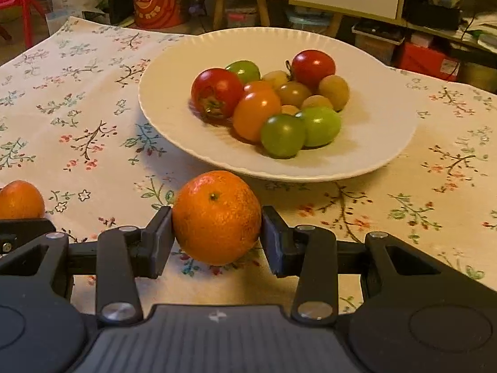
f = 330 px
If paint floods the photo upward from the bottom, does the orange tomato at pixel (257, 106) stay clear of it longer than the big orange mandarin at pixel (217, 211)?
yes
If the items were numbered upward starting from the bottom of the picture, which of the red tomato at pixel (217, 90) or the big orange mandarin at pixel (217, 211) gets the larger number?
the red tomato
